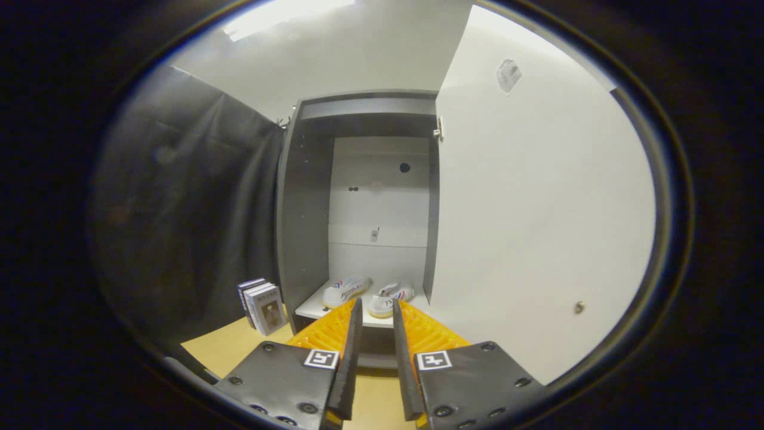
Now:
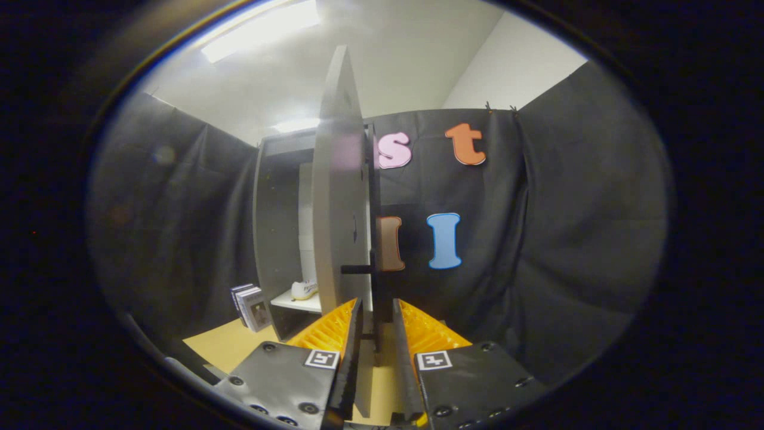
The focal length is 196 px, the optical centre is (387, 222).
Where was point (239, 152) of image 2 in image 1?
[257, 124]
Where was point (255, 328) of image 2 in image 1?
[265, 331]
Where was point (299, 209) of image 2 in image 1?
[331, 193]
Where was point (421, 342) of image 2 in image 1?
on the gripper
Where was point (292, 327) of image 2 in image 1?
hidden
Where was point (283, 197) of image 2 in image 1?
[315, 176]
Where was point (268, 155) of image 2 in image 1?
[305, 119]
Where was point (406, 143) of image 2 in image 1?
hidden
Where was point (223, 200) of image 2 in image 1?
[234, 179]
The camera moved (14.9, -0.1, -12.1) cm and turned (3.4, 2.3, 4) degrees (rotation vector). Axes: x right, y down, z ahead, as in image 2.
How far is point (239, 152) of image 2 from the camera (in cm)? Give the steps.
Same point in image 1: (257, 124)
Lens distortion: too large to triangulate
Depth by eye ≈ 84.4 cm
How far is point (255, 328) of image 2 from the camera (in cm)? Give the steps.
Same point in image 1: (265, 331)
Lens distortion: too large to triangulate
Depth by eye ≈ 64.3 cm
